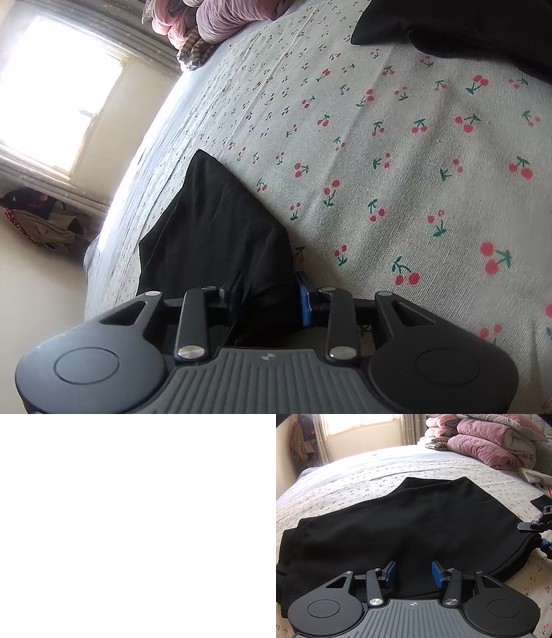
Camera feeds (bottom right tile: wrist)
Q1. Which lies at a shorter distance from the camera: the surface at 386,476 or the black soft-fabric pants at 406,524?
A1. the black soft-fabric pants at 406,524

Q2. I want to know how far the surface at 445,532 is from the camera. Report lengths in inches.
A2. 7.7 in

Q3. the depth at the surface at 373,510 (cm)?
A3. 23.5 cm

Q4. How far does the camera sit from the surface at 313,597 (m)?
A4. 0.050 m

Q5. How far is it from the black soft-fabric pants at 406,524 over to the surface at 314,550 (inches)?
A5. 6.3 in

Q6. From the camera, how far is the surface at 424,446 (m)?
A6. 1.025 m

